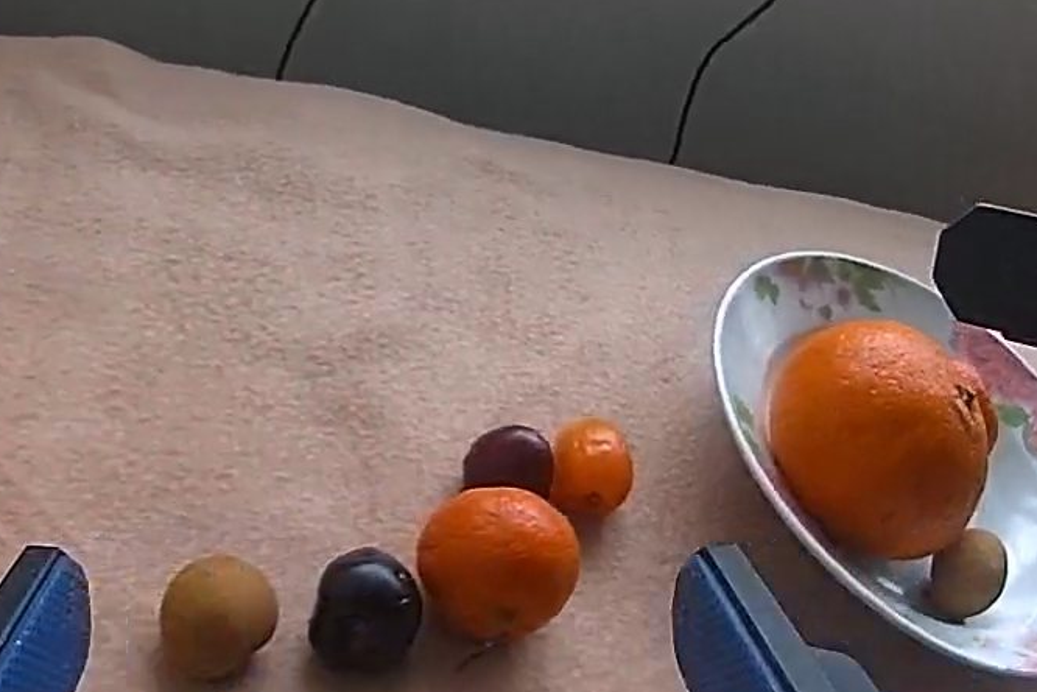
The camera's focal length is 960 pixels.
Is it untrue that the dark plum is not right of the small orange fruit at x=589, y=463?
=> No.
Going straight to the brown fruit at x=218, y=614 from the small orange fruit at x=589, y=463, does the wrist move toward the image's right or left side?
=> Left.
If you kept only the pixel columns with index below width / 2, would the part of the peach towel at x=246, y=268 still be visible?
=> Yes.
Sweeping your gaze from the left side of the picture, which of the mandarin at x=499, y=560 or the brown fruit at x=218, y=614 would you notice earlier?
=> The brown fruit.
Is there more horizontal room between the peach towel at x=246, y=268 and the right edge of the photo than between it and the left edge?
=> Yes.
